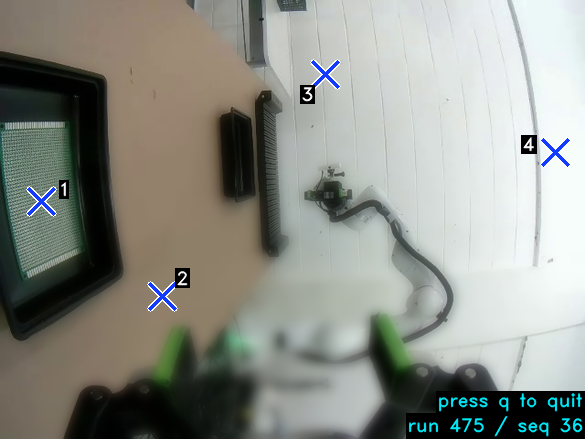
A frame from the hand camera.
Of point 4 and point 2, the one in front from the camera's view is point 2.
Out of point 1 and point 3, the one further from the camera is point 3.
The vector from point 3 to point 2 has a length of 6.4 feet.
